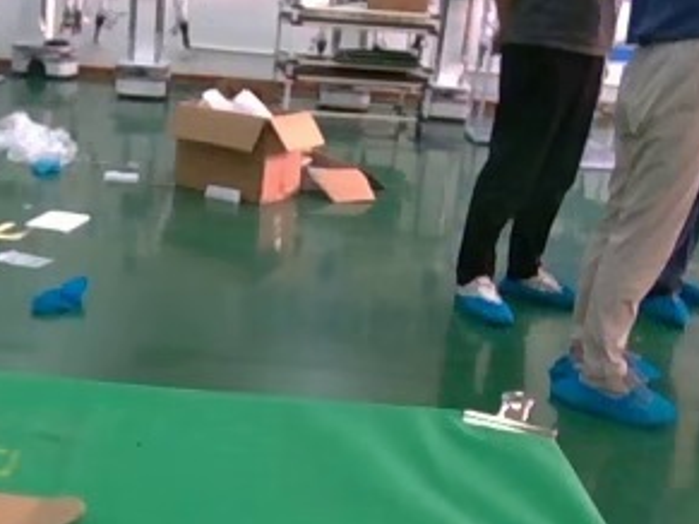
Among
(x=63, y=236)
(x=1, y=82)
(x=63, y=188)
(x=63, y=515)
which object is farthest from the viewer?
(x=1, y=82)

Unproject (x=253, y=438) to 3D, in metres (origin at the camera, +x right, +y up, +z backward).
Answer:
(-0.075, -0.137, -0.725)

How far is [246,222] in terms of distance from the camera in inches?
163.60

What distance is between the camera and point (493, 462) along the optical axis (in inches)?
29.04

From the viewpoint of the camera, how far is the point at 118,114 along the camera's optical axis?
5.964 m

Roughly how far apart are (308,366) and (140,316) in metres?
0.596

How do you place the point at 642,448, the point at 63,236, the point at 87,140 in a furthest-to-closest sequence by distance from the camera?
the point at 87,140
the point at 63,236
the point at 642,448

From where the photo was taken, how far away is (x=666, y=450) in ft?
8.208

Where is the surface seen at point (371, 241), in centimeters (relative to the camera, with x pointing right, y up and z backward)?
(8.1, 8.4, -409.6)

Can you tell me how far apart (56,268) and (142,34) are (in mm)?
3335

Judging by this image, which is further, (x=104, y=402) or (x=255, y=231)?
(x=255, y=231)

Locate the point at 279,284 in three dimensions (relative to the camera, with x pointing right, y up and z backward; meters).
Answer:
(-0.262, -0.085, -3.458)

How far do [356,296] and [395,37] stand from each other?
3342 millimetres

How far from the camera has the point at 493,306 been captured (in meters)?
3.226

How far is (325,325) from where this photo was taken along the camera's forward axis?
3.123 metres

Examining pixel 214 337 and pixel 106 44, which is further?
pixel 106 44

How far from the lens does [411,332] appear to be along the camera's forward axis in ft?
10.371

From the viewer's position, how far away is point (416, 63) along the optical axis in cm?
629.4

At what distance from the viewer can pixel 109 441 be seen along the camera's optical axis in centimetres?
69.0

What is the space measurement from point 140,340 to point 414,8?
3946 millimetres

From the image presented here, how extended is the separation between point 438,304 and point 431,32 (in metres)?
3.266

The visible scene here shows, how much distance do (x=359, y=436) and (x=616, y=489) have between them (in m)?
1.684

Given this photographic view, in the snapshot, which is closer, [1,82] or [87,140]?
[87,140]
